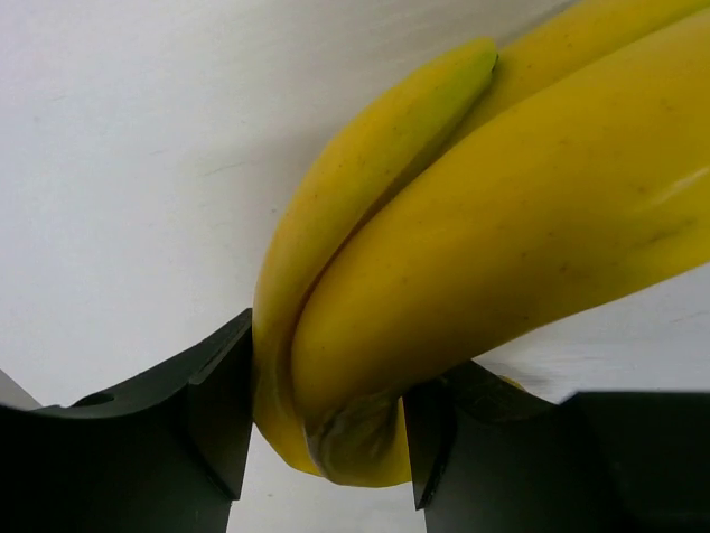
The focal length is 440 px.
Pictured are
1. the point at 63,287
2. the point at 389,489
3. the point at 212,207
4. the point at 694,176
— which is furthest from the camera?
the point at 389,489

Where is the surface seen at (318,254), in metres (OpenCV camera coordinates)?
(-0.008, -0.003, 0.097)

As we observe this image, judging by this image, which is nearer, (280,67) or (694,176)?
(694,176)

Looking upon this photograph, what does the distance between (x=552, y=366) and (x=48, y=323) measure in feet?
0.890

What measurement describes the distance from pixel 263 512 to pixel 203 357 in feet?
1.062

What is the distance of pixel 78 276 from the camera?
8.50 inches

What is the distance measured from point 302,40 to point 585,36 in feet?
0.235

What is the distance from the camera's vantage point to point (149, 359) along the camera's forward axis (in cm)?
25.1

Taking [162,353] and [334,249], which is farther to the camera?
[162,353]

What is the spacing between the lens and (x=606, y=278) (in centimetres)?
7.9

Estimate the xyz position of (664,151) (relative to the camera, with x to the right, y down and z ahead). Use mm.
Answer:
(49, -18, 70)

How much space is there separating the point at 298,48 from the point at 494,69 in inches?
2.26

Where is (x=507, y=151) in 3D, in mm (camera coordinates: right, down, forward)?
(27, -21, 80)

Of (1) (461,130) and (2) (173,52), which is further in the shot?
(2) (173,52)

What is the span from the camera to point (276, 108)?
0.448ft

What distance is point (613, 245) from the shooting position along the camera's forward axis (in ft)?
0.247

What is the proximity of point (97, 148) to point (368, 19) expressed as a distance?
113 millimetres

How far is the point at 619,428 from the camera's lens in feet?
0.106

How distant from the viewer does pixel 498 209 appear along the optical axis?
7.9 cm

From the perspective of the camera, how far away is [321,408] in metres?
0.103

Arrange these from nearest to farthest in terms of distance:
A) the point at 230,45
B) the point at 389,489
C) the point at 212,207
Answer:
the point at 230,45 < the point at 212,207 < the point at 389,489

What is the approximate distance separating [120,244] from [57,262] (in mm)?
47

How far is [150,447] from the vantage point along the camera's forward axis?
5.5 centimetres
